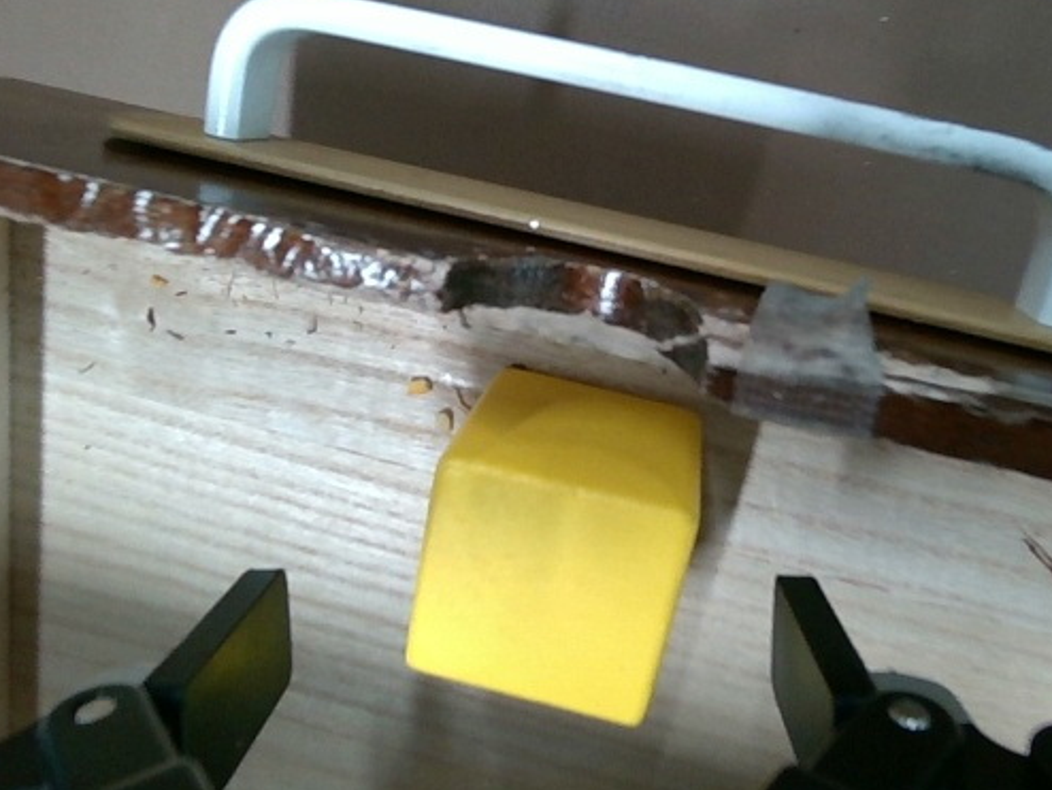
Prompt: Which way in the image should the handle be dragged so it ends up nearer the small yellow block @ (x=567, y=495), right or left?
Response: Right.

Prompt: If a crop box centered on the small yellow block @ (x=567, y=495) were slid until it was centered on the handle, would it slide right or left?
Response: Left.

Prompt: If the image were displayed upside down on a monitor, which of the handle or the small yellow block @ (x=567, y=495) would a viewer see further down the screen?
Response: The handle.

